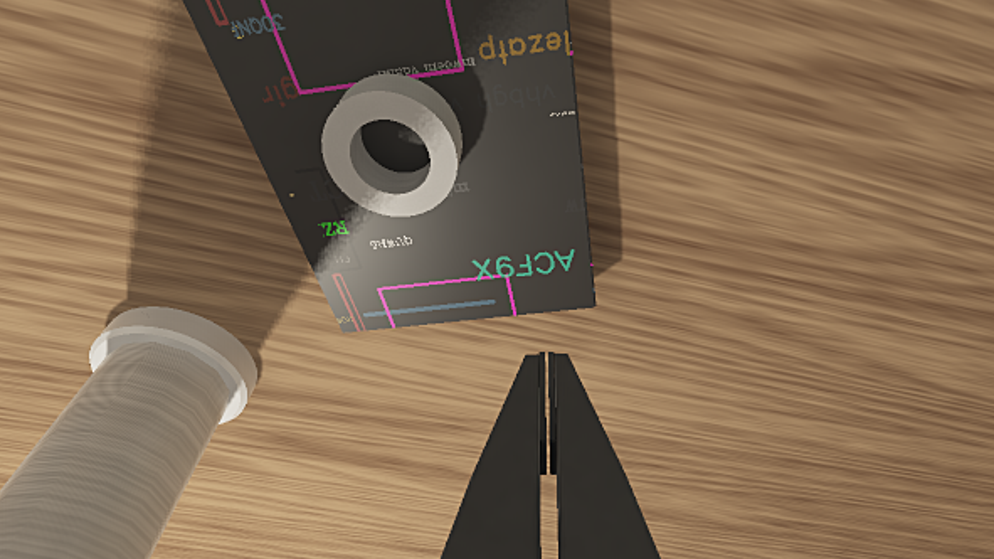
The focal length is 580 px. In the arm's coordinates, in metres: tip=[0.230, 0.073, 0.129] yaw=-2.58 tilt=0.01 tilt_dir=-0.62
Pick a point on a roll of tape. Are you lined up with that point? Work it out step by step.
Roll of tape: at (372, 175)
Spot straight below the gripper: (545, 169)
Offset right in the picture: about -0.073 m
Offset up in the picture: about 0.004 m
Picture right, in the arm's axes = (cos(yaw), sin(yaw)) = (cos(-2.58), sin(-2.58)) = (-0.846, -0.533)
Picture up, in the arm's axes = (-sin(yaw), cos(yaw)) = (0.533, -0.846)
Move = offset right * picture right + offset up * picture up = -0.073 * (-0.846, -0.533) + 0.004 * (0.533, -0.846) = (0.064, 0.036) m
Goal = tip + move = (0.230, 0.073) + (0.064, 0.036) = (0.294, 0.109) m
Distance to move = sqrt(0.064^2 + 0.036^2) = 0.073 m
Lined up (within 0.02 m)? 0.073 >= 0.02, so no
